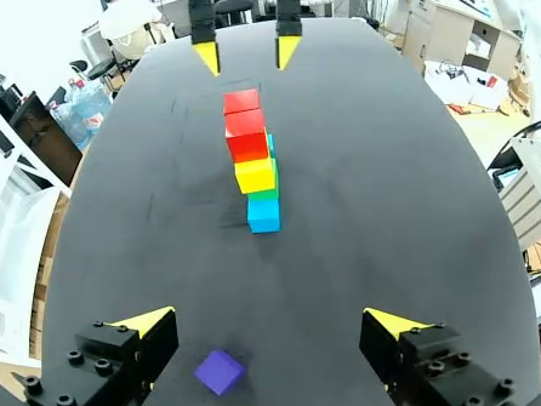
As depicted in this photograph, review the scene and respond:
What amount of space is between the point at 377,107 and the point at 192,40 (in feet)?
1.013

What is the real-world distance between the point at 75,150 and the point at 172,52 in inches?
59.92

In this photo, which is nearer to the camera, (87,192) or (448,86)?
(87,192)

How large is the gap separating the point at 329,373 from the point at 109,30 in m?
2.257

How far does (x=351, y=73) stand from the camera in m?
0.435

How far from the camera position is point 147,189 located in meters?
0.328

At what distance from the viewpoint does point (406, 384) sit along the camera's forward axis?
2.25 inches

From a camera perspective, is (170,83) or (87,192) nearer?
(87,192)

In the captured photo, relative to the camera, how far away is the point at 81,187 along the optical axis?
352mm

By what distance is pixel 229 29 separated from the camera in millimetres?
627

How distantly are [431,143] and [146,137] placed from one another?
459 mm

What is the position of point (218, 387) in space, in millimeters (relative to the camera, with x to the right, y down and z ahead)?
(-43, 154, 171)

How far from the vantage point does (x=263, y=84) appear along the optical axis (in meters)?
0.432

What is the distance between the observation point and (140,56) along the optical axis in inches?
64.15

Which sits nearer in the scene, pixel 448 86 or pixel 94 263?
pixel 94 263

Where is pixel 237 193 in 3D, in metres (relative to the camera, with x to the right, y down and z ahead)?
(-0.040, -0.012, 0.308)

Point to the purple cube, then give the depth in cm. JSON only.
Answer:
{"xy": [221, 372], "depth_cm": 17.8}

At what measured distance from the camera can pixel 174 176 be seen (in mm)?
335
